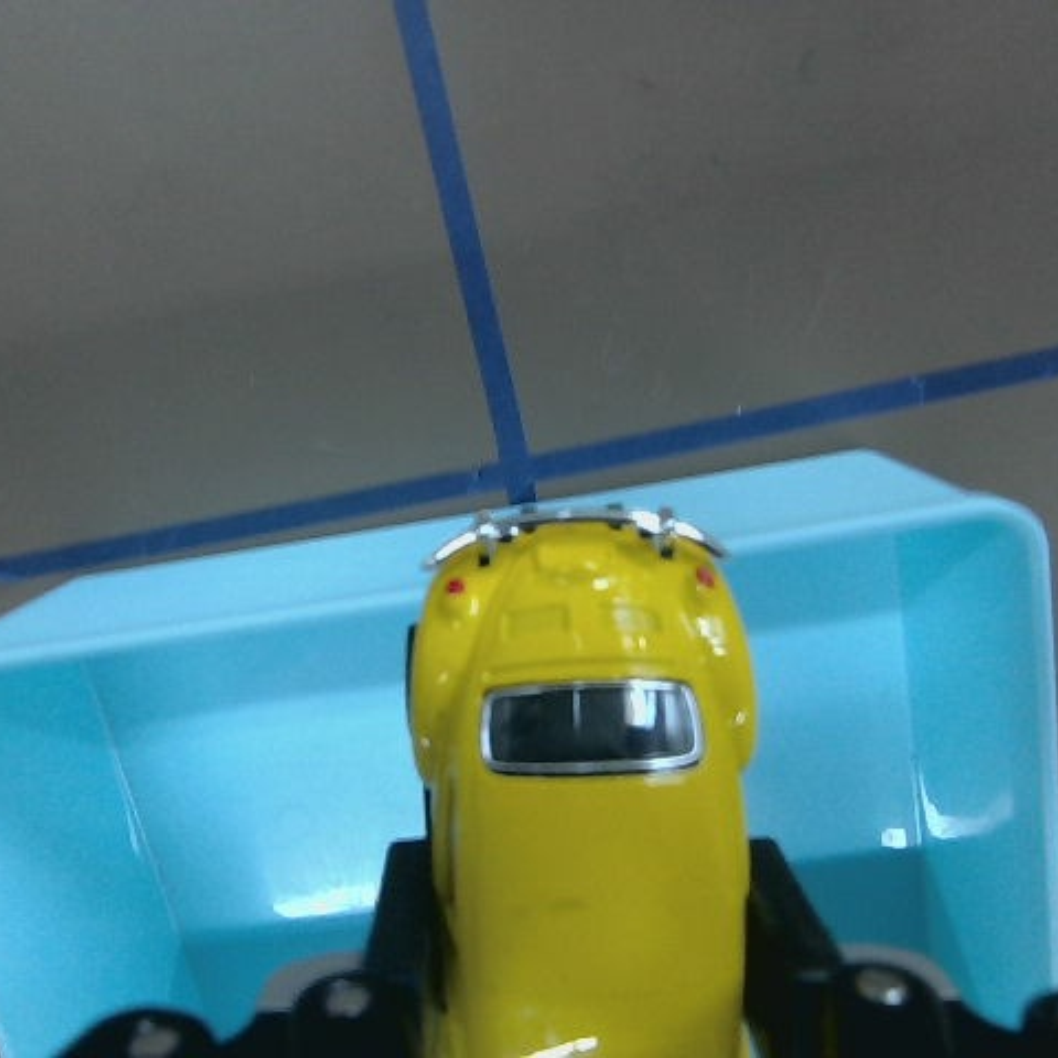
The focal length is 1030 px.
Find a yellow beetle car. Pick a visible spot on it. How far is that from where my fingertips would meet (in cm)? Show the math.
Where the fingertips would meet: pixel (582, 898), depth ≈ 16.0 cm
Yellow beetle car: pixel (583, 704), depth ≈ 12.5 cm
Forward = object depth − fingertip depth = 12.5 − 16.0 = -3.5 cm
Right of the fingertips ≈ -0.2 cm
Down from the fingertips ≈ -3.6 cm
Distance = √(forward² + right² + down²) = √((-3.5)² + (-0.2)² + (-3.6)²) = 5.0 cm
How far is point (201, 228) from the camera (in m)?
0.342
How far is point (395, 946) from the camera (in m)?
0.125
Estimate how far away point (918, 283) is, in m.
0.331
